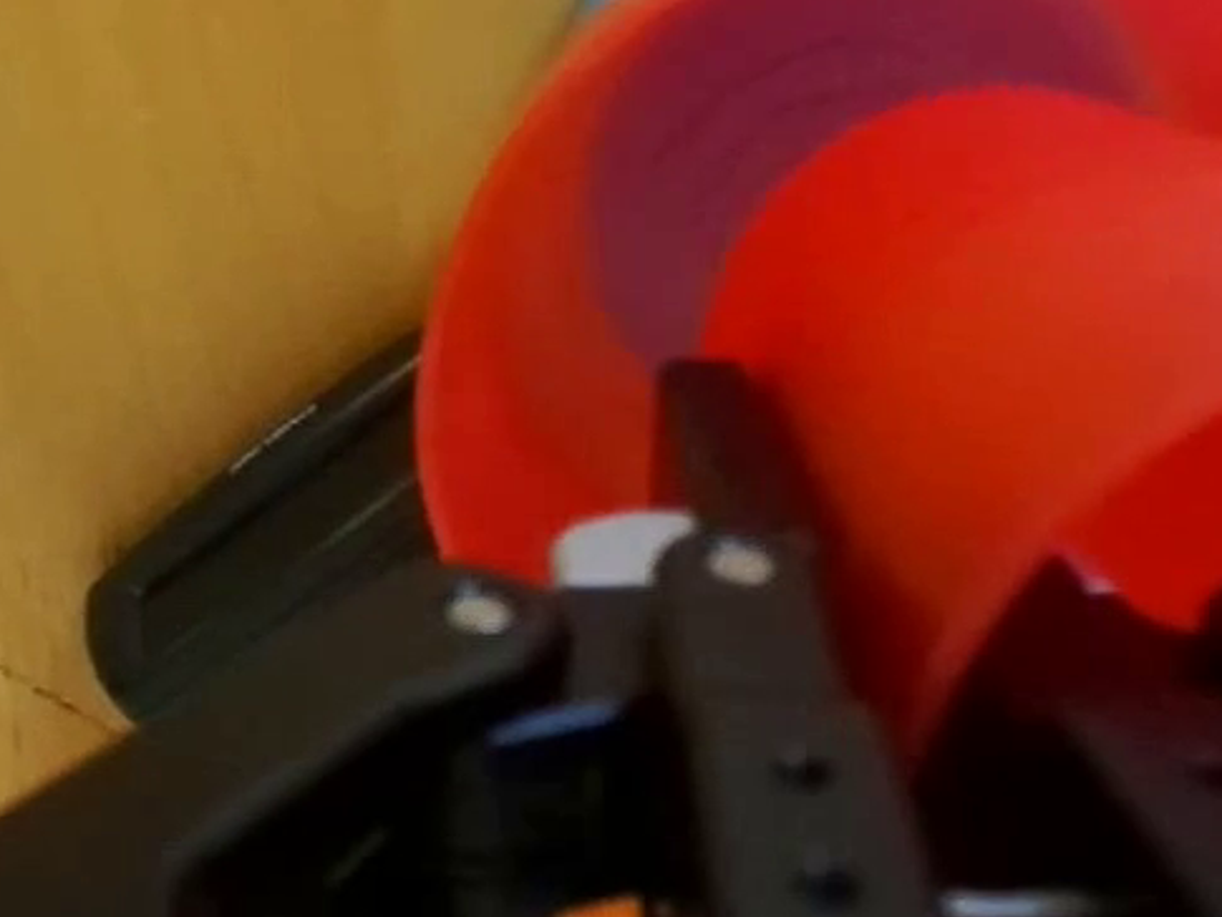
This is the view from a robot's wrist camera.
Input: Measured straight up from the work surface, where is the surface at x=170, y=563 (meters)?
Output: 0.017 meters
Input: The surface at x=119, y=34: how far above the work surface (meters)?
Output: 0.000 meters
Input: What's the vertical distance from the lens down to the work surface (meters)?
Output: 0.318 meters
